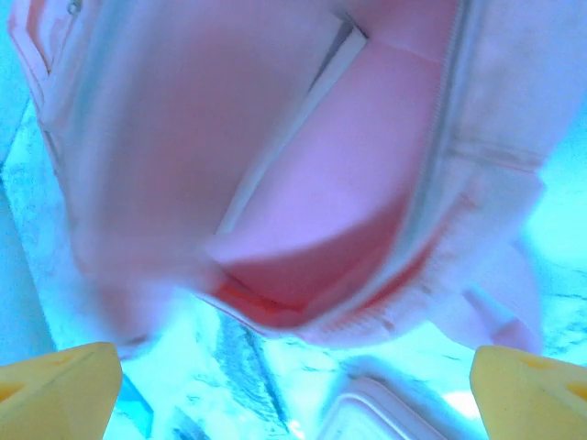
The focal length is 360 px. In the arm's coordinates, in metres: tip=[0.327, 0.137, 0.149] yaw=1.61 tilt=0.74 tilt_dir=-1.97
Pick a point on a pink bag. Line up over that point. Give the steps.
Pink bag: pixel (370, 206)
Where the gripper would land: (457, 256)
Offset right in the picture ≈ -0.047 m
Offset up in the picture ≈ 0.025 m
Picture right, in the arm's axes = (cos(yaw), sin(yaw)) = (cos(1.61), sin(1.61)) = (-0.039, 0.999)
Picture up, in the arm's axes = (-sin(yaw), cos(yaw)) = (-0.999, -0.039)
Move = offset right * picture right + offset up * picture up = -0.047 * (-0.039, 0.999) + 0.025 * (-0.999, -0.039) = (-0.023, -0.048) m
New position = tip + move = (0.327, 0.137) + (-0.023, -0.048) = (0.304, 0.089) m
Length of the move = sqrt((-0.023)^2 + (-0.048)^2) = 0.053 m
Lined up before moving (within 0.02 m)? 0.053 >= 0.02, so no
